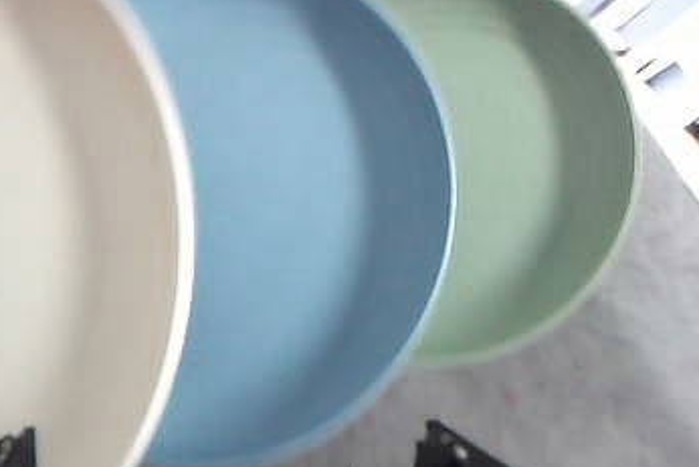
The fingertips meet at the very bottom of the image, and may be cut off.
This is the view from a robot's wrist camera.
<question>For alignment with the green plate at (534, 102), is a left correction of the hand required?</question>
<answer>No</answer>
<question>How far forward of the tool tip is the green plate, along the tool axis? Use cm. Digits only.</question>
<answer>34.9</answer>
